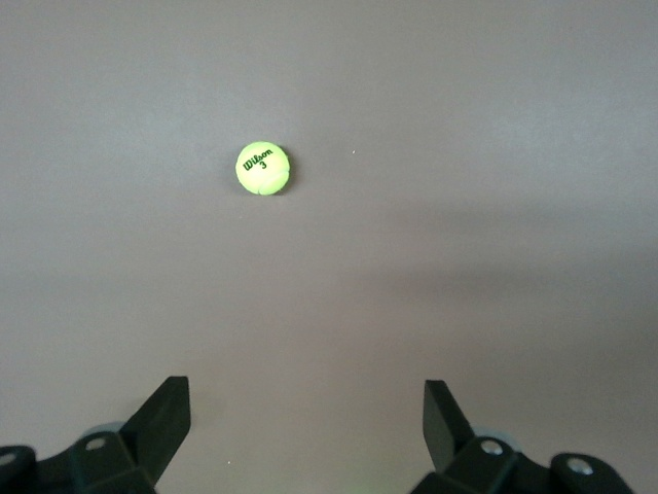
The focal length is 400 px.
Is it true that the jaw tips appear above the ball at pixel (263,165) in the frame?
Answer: no
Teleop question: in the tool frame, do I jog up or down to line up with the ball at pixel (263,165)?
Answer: up
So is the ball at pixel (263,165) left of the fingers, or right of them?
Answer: left
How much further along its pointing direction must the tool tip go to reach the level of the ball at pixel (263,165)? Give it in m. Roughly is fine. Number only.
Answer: 0.35
